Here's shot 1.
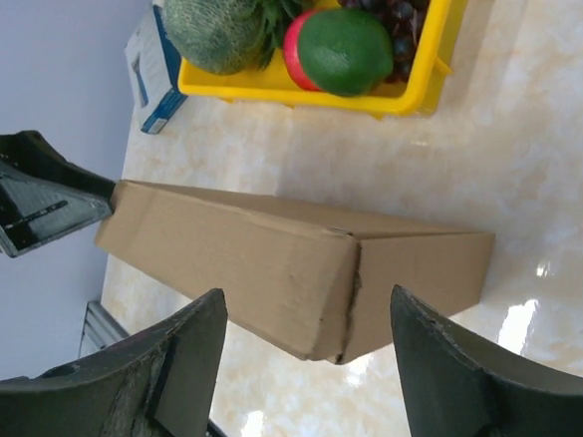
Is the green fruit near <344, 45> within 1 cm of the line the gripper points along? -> no
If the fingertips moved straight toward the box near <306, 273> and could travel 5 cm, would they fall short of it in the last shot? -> no
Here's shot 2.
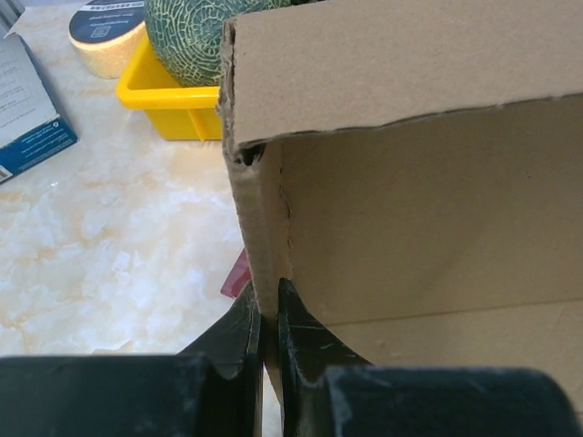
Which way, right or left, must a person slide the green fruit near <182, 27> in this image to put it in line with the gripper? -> right
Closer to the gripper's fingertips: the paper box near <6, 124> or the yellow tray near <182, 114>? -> yellow tray
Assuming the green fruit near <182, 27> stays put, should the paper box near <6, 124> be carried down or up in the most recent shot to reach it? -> up
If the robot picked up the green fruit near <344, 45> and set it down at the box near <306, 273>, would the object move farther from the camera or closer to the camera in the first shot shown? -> closer
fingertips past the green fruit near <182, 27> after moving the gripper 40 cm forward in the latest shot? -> yes
